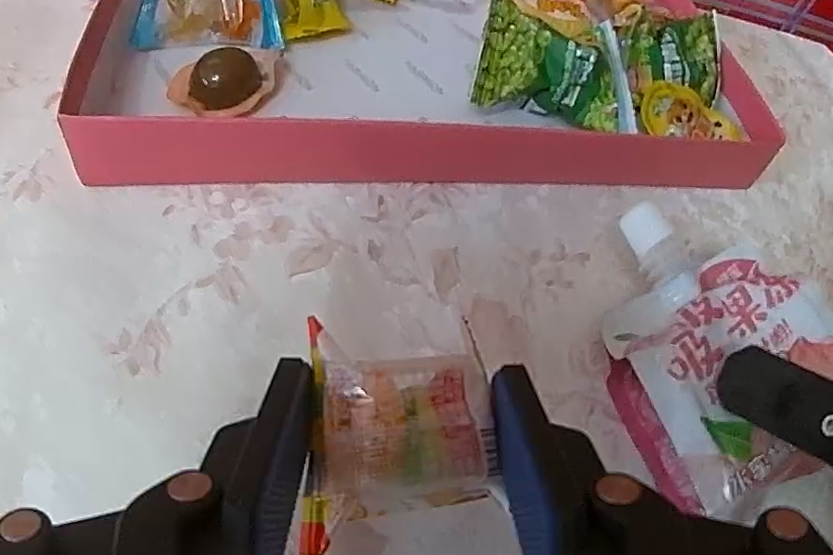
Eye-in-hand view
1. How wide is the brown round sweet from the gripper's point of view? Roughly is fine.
28 millimetres.
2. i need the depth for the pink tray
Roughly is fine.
166 millimetres.
